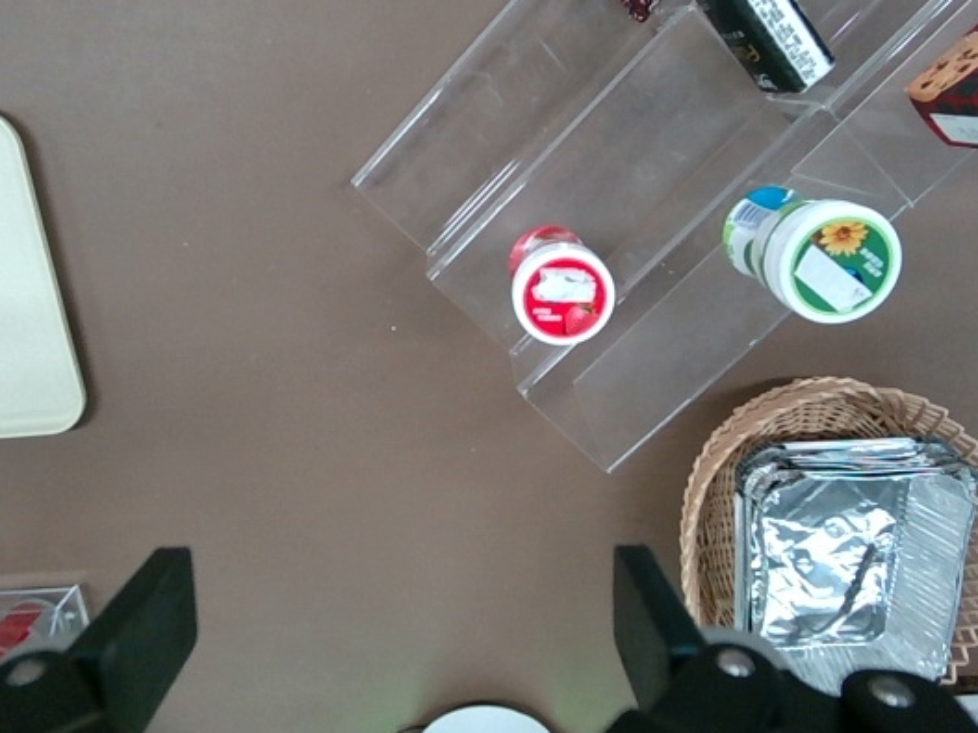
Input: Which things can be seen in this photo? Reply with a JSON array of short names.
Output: ["clear plastic rack", "small tub with red and white lid", "tub with green and white lid", "black package with barcode", "box with cookie picture", "wicker basket", "foil trays", "pale rounded board or tray", "clear container with something red", "black gripper fingers"]
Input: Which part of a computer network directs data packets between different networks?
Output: A router
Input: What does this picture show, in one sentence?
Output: Seen from above between two black gripper fingers, a brown surface holds a clear plastic stepped rack with small packaged goods, a wicker basket of foil trays, and part of a pale board or tray.
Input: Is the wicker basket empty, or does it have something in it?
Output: It has something in it
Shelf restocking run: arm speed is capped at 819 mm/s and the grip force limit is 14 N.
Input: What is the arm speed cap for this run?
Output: The arm speed is capped at 819 mm/s.
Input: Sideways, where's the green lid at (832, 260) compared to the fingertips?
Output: right by 177mm
